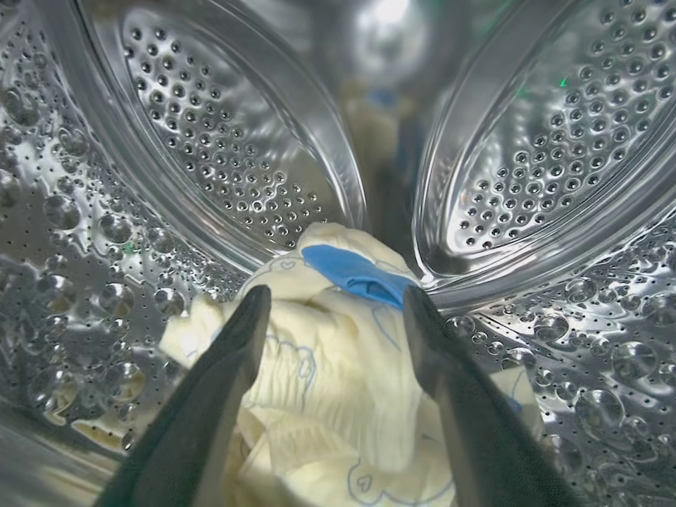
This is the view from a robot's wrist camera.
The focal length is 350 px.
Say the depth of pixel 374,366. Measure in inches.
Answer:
Looks like 6.4 inches.
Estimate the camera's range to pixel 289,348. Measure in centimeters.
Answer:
Its depth is about 16.7 centimeters.
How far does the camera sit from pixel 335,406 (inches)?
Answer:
6.4 inches from the camera.
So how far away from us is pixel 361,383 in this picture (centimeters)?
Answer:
Roughly 16.3 centimeters from the viewpoint.
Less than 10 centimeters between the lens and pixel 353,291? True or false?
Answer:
False.
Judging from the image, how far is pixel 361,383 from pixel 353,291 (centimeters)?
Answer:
It's about 4.6 centimeters.
